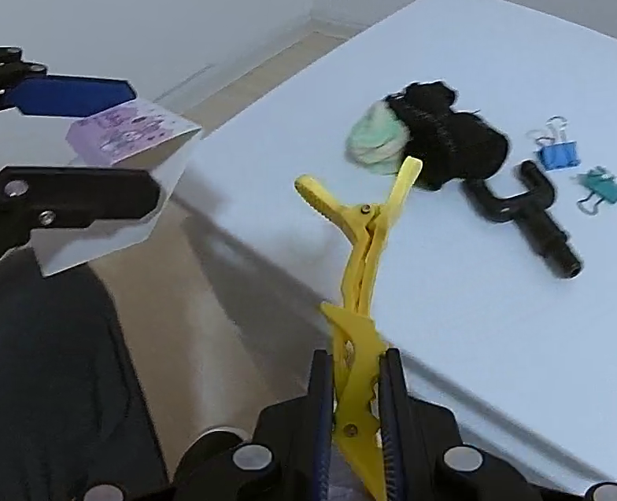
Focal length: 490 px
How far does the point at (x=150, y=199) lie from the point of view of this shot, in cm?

Roughly 15.5 centimeters.

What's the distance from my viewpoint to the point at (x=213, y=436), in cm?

Roughly 65.9 centimeters.

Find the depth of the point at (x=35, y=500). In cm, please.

Roughly 26.8 centimeters.

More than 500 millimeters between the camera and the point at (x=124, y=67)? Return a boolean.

True

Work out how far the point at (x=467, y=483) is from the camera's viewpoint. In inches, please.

Roughly 2.8 inches.

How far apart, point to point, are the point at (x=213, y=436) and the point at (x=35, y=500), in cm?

Roughly 40.6 centimeters.

